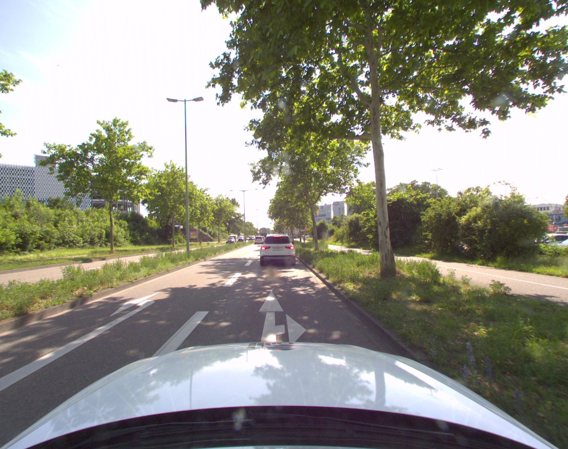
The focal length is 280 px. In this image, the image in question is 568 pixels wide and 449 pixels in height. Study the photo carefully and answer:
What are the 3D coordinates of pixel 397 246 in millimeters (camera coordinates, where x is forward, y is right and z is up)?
(24282, 9464, -1909)

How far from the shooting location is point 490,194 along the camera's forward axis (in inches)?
565

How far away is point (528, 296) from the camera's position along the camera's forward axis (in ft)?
21.8

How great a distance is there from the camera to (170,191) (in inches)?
1462

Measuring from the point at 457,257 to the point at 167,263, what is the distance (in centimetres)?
1554

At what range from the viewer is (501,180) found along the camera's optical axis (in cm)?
1467

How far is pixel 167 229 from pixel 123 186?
42322 mm

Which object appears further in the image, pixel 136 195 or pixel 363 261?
pixel 136 195

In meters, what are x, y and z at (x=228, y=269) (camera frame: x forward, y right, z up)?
(12.95, -2.70, -2.08)

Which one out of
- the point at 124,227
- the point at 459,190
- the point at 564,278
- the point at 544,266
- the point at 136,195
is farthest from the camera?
the point at 124,227

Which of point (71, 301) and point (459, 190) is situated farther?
point (459, 190)

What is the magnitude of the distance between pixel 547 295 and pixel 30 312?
10.9 metres

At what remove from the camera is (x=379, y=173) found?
31.1ft

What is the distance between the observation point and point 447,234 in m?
17.3

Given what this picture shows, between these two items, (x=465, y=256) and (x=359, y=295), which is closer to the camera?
(x=359, y=295)

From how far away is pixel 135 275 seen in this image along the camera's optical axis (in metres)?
9.25

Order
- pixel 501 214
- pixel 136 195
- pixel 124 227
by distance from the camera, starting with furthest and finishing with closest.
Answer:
pixel 124 227 → pixel 136 195 → pixel 501 214

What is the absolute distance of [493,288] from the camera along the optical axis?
707cm

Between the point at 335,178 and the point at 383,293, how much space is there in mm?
19270

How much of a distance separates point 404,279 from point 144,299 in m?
7.29

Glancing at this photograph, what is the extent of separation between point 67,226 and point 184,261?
30.7 meters

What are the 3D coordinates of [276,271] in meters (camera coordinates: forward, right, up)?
(11.87, -0.38, -2.00)

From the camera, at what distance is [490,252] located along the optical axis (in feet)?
45.0
